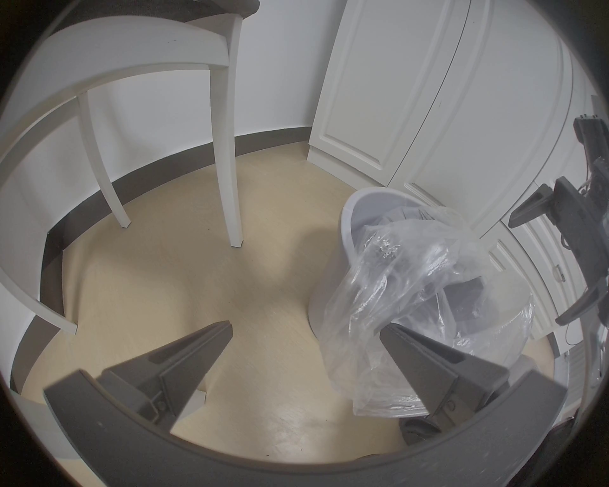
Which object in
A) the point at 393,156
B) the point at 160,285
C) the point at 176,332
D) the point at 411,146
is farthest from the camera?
the point at 393,156

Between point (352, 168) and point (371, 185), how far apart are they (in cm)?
10.5

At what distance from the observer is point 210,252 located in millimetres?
363

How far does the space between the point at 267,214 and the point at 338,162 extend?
41.3 cm

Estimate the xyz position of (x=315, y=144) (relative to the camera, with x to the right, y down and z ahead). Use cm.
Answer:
(5.1, -44.9, 67.0)

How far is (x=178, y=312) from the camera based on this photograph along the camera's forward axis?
0.869 feet

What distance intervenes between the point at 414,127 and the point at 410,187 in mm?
208

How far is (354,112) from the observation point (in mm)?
489

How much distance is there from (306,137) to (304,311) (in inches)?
39.97

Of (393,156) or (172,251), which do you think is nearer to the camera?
(172,251)

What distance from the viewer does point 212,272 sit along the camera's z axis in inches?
13.18

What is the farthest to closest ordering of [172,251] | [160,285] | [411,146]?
[411,146]
[172,251]
[160,285]

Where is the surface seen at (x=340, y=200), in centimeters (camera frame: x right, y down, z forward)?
(13.8, -16.9, 61.0)

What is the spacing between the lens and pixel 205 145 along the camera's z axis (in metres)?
0.51

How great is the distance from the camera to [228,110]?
0.17 m

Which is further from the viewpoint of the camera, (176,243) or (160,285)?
(176,243)

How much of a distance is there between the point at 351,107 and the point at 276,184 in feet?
1.33

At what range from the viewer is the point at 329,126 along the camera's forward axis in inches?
22.95

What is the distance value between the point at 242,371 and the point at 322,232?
0.39m

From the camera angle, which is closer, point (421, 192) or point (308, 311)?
point (308, 311)

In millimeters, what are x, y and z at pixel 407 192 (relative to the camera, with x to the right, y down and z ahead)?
(382, -191, 533)

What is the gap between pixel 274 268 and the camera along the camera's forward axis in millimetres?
377

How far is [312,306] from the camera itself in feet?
0.98
